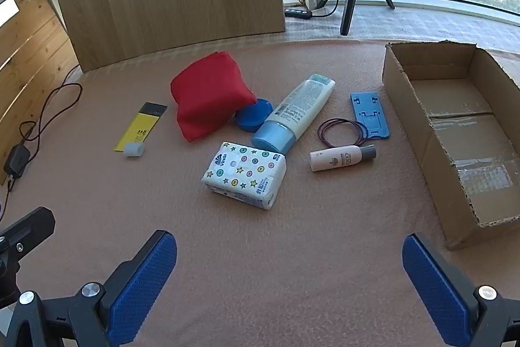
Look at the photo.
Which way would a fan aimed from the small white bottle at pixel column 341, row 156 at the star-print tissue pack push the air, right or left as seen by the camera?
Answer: left
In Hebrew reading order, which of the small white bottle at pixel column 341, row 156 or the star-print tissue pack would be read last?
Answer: the star-print tissue pack
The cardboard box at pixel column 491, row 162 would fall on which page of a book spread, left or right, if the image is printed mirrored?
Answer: left
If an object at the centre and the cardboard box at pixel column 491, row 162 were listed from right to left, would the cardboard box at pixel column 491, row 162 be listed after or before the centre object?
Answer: before
